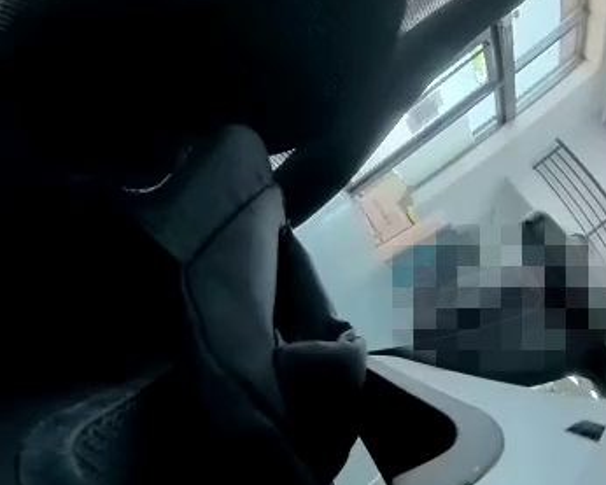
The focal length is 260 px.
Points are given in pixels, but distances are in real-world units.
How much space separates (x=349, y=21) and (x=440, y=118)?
3.555 m

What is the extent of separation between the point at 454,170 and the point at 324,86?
14.103ft

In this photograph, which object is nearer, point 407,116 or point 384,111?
point 384,111

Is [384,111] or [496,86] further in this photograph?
[496,86]

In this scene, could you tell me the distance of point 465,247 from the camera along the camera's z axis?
2792mm

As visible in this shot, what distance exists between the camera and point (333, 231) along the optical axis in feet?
8.156

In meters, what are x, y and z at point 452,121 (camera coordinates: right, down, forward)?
(1.943, -1.515, 3.016)

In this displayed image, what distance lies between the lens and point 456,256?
277.7 cm

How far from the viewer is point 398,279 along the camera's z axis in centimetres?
302.1

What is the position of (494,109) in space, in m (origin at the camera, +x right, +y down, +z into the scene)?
(2.766, -1.840, 3.132)

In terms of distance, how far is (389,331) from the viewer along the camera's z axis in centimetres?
216.1

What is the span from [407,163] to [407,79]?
3.665 meters

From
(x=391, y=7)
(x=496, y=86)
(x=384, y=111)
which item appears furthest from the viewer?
(x=496, y=86)

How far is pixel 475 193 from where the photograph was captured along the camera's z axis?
419.1 centimetres

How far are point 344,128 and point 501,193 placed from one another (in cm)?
591.3

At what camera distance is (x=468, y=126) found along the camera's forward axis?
326.9cm

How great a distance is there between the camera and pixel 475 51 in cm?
223.8
